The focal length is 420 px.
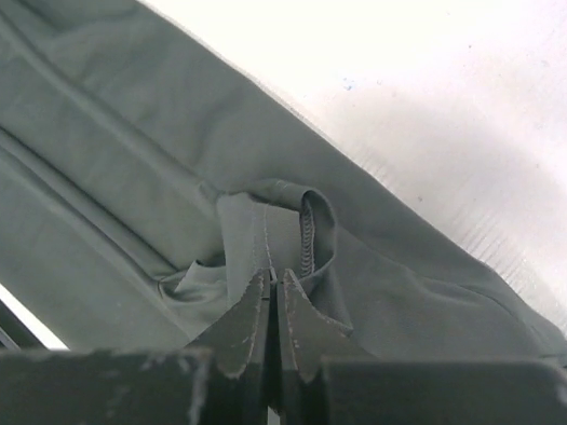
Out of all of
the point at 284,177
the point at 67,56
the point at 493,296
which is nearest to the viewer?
the point at 493,296

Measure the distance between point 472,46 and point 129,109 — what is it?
0.232 meters

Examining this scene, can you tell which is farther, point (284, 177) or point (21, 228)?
point (21, 228)

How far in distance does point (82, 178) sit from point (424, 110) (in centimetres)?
24.8

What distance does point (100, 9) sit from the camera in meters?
0.314

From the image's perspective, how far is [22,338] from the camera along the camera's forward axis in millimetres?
345

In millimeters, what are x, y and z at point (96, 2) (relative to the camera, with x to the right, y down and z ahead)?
(-139, -156, 315)

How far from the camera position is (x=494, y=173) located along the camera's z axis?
247 mm

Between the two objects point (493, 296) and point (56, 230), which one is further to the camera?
point (56, 230)

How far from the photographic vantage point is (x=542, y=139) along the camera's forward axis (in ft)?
0.792

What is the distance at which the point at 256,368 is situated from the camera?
0.222 ft

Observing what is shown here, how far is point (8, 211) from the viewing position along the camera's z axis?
339 mm

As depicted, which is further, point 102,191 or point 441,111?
point 102,191

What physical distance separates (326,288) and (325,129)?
102 mm

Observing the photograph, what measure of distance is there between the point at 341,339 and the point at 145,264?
0.242 meters

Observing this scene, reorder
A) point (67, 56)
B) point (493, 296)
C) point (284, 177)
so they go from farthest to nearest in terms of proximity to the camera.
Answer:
1. point (67, 56)
2. point (284, 177)
3. point (493, 296)

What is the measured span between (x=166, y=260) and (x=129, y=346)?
2.96 inches

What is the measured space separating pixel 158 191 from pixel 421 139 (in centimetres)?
18.1

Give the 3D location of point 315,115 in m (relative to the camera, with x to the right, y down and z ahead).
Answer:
(0.021, -0.062, 0.275)

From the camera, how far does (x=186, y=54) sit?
297mm

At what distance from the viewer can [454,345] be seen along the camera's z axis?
0.228 metres

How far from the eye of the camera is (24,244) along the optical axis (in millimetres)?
335

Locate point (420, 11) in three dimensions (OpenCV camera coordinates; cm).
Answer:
(8.3, -12.1, 25.9)
